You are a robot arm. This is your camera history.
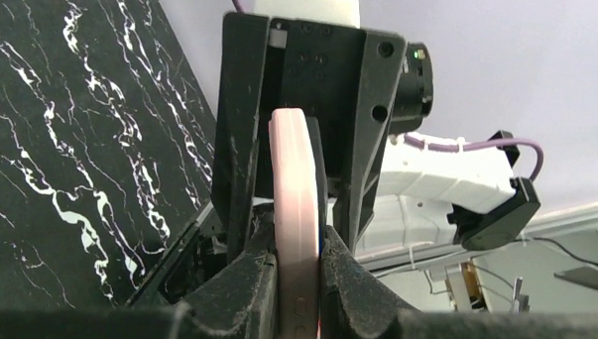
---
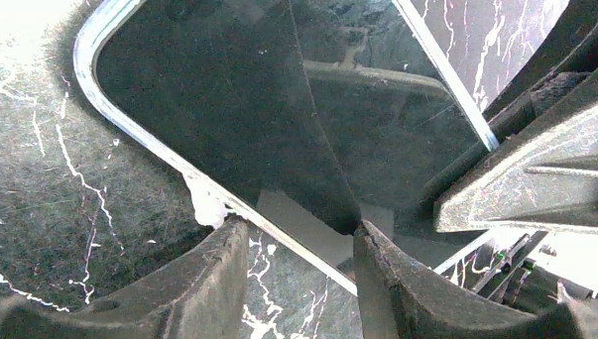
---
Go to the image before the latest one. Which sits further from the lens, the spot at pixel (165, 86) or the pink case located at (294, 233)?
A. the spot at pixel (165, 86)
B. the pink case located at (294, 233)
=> A. the spot at pixel (165, 86)
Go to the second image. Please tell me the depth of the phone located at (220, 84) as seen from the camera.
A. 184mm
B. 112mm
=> B. 112mm
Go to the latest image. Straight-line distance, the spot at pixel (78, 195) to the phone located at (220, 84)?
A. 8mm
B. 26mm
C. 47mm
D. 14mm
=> C. 47mm
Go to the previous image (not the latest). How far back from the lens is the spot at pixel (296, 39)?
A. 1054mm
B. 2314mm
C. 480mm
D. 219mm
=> D. 219mm
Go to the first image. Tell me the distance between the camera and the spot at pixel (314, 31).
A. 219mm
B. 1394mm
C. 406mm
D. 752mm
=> A. 219mm
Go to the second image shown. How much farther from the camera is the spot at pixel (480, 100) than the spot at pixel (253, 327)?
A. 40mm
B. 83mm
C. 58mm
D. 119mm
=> B. 83mm
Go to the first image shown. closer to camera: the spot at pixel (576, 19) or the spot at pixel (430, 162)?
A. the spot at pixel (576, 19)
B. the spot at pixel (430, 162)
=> B. the spot at pixel (430, 162)
